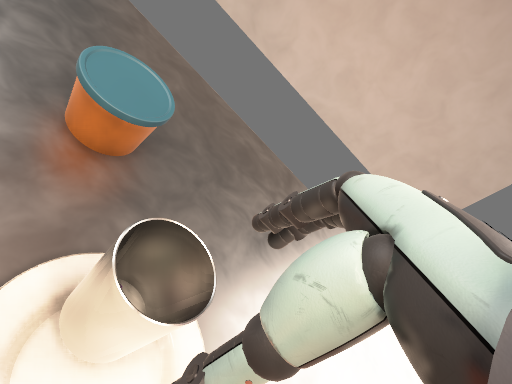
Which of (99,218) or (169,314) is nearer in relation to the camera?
(169,314)

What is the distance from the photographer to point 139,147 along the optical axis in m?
0.404

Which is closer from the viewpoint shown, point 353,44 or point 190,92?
point 190,92

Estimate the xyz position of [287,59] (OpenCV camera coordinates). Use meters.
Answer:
(0.381, -1.602, 3.852)

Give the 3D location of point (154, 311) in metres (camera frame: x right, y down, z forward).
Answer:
(-0.082, 0.096, 0.257)

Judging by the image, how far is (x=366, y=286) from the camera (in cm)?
7.2

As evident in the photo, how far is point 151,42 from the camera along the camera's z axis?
0.564 m

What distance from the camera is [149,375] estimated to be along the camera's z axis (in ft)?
0.861

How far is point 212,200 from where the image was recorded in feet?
1.454

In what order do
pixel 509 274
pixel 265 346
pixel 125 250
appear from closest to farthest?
pixel 509 274 < pixel 265 346 < pixel 125 250

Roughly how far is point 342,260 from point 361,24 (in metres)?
4.010

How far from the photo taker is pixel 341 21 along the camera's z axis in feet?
11.482

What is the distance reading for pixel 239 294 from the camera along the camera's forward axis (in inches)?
15.07

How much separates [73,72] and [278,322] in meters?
0.433

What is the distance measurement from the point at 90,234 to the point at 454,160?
14.389ft

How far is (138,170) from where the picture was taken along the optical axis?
0.382 meters

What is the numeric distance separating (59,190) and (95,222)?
0.044 metres

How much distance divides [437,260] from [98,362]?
0.806 ft

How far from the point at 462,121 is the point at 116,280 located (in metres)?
4.298

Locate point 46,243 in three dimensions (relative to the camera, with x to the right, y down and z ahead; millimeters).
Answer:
(-177, 43, 269)

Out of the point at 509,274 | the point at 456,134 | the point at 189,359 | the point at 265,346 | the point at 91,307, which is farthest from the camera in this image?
the point at 456,134

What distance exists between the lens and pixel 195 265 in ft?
0.756
